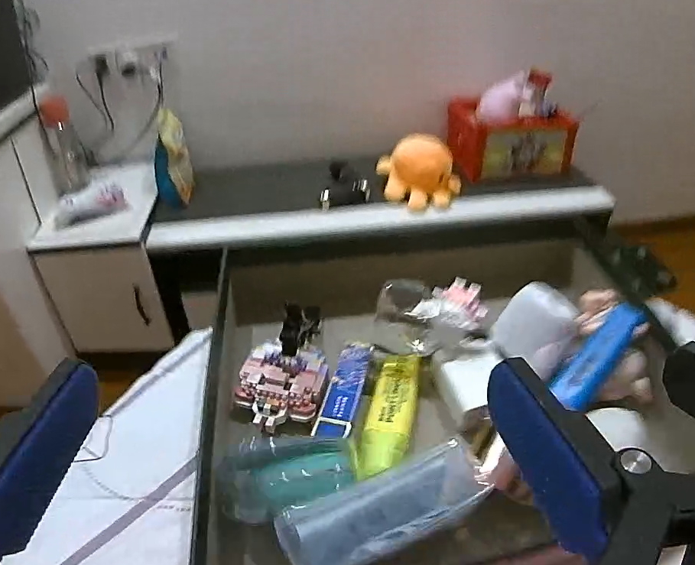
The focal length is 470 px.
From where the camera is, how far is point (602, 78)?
1236 millimetres

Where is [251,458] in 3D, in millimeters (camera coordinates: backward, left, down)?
(-200, 41, 81)

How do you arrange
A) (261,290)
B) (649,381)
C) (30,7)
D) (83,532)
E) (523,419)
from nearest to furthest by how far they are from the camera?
(523,419)
(83,532)
(649,381)
(261,290)
(30,7)

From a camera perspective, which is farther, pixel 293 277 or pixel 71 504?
pixel 293 277

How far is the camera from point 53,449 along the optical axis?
0.267ft

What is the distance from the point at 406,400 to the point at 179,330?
98.5 cm

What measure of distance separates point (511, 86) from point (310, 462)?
1.13 metres

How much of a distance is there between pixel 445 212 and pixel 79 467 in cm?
92.3

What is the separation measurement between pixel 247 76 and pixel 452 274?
967 mm

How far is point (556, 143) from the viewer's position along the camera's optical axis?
1.12 metres

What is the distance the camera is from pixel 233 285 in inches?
12.79

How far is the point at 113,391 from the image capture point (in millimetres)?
1093

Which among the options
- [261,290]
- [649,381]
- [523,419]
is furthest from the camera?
[261,290]

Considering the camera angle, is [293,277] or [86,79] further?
[86,79]

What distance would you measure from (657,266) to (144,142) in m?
1.75

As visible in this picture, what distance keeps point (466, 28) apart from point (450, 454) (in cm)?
120.3

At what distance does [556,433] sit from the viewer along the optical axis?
8.2 cm

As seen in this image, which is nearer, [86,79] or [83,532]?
[83,532]

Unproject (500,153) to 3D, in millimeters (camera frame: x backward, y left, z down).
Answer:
(-1111, -391, -313)

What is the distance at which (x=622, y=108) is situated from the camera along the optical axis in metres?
1.31

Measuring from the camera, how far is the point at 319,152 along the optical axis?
4.139 ft

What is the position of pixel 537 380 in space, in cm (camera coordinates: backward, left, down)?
(-10.0, -4.4, 2.3)

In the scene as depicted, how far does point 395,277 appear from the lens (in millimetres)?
343
